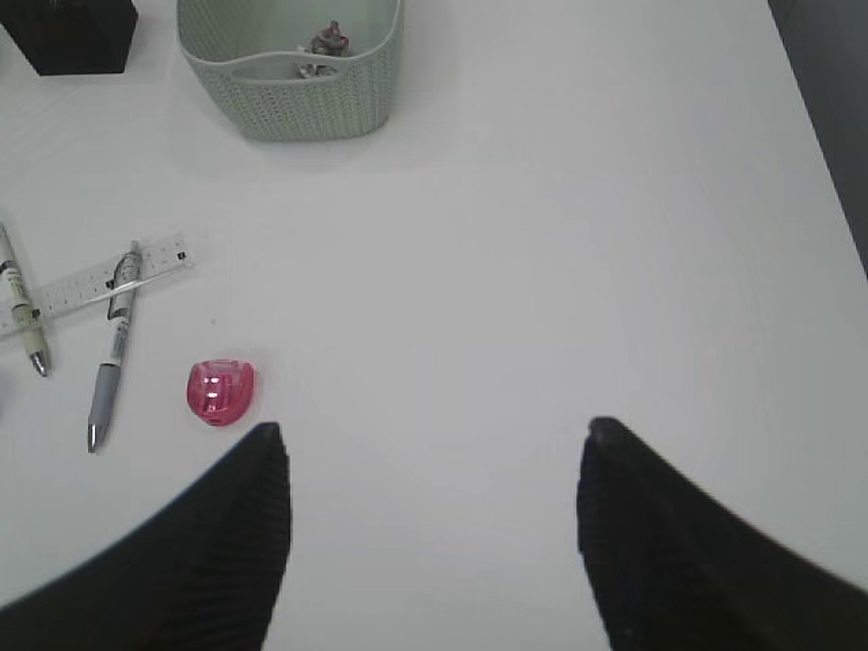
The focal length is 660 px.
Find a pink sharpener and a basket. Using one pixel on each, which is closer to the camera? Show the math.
Pink sharpener: at (219, 392), depth ≈ 41.1 cm
Basket: at (293, 101), depth ≈ 46.4 cm
Depths: 41.1 < 46.4
Closer to the camera: pink sharpener
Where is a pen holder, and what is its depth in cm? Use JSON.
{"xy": [68, 35], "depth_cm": 52.3}
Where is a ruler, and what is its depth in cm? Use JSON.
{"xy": [82, 286], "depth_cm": 46.1}
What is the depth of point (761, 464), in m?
0.401
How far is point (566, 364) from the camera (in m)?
0.433
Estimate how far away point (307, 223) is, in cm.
48.8
